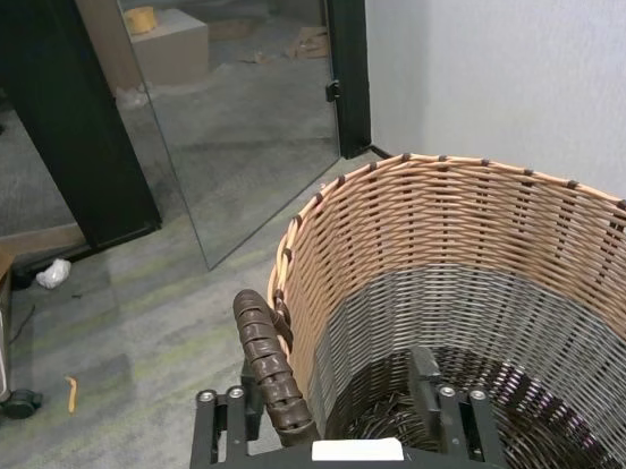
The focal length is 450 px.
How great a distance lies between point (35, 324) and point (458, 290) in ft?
5.127

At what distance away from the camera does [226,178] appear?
5.197 feet

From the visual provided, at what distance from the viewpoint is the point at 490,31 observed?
4.255ft

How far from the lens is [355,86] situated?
194.8 centimetres

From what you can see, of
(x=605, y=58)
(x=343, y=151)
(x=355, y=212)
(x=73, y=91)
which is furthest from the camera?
(x=343, y=151)

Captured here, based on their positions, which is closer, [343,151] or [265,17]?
[265,17]

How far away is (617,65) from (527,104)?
273mm

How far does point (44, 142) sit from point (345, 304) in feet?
4.916

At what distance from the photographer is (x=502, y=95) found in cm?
135.4

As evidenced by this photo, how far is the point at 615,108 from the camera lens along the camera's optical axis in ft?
3.521

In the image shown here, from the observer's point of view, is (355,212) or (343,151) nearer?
(355,212)

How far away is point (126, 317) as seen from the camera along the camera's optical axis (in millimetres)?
1506

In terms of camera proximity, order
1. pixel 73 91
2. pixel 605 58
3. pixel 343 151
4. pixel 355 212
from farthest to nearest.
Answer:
pixel 343 151, pixel 73 91, pixel 605 58, pixel 355 212

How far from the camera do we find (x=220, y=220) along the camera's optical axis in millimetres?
1615

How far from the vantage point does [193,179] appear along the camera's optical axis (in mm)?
1466

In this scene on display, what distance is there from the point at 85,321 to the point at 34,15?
980 mm

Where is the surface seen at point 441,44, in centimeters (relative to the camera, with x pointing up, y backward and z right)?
(64.3, -149.4, 43.5)

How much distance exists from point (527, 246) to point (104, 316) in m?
1.459

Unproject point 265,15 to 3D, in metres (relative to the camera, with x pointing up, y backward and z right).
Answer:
(0.745, -1.496, -0.160)

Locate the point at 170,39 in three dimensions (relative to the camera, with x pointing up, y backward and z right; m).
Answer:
(0.555, -1.249, -0.404)

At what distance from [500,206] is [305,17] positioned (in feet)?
4.795

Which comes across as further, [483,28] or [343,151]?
[343,151]

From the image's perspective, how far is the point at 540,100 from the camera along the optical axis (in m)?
1.244
